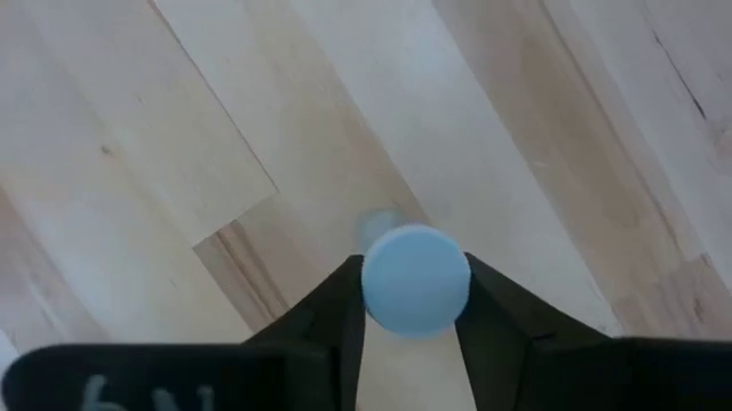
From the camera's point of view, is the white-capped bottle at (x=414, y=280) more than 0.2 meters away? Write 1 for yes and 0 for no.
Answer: 0
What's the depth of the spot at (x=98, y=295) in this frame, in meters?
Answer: About 0.154 meters.
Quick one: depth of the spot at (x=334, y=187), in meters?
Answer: About 0.146 meters.
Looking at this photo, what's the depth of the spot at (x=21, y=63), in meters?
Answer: About 0.142 meters.
